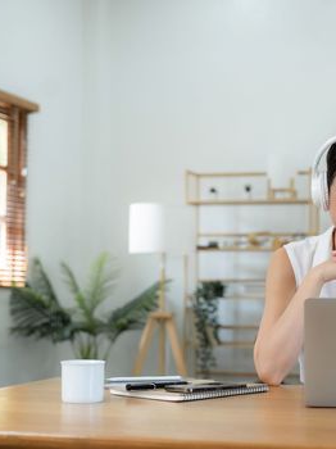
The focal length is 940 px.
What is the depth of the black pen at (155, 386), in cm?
199.7
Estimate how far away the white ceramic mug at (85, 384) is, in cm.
183.0
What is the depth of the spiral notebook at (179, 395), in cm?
193.4
